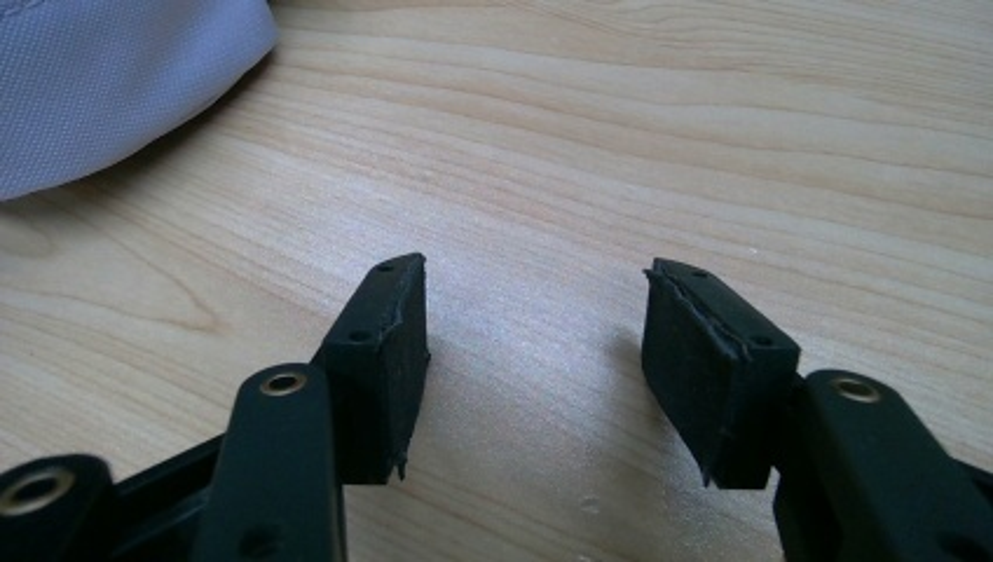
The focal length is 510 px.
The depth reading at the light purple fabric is 11.0 cm.
